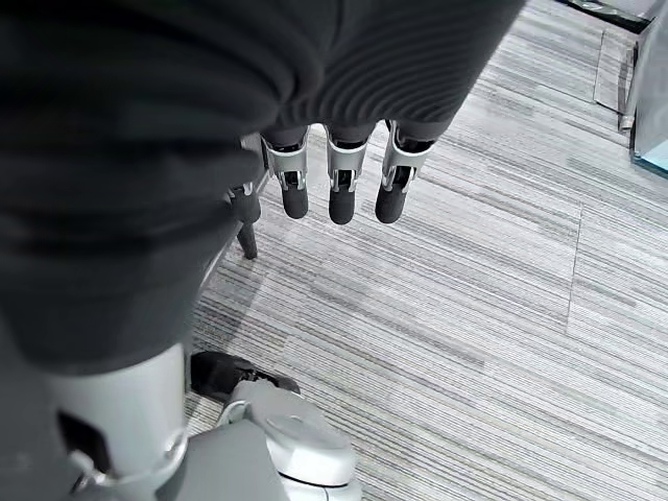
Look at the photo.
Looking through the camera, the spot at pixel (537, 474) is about 0.50 m away.
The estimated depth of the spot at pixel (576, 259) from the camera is 0.64 m.
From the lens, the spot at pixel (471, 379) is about 0.55 m away.
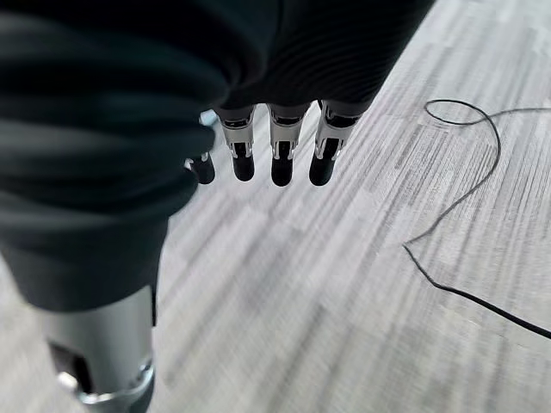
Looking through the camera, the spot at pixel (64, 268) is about 0.05 m away.
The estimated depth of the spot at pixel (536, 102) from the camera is 0.72 m.
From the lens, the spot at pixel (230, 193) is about 0.76 m away.
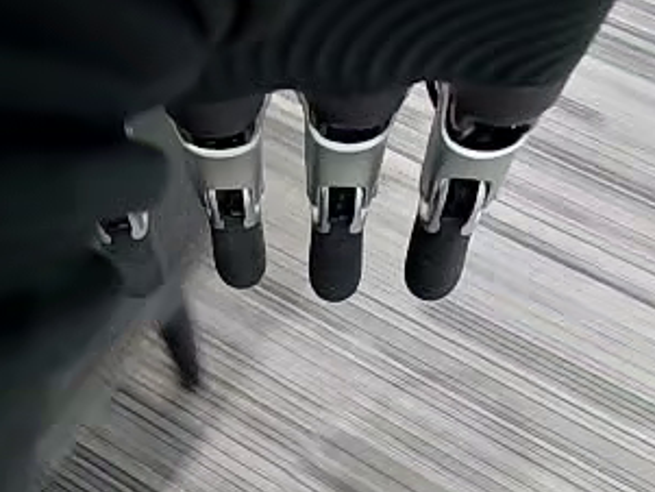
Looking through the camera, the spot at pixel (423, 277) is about 0.19 m away.
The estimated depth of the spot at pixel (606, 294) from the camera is 0.69 m.
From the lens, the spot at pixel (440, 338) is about 0.66 m away.
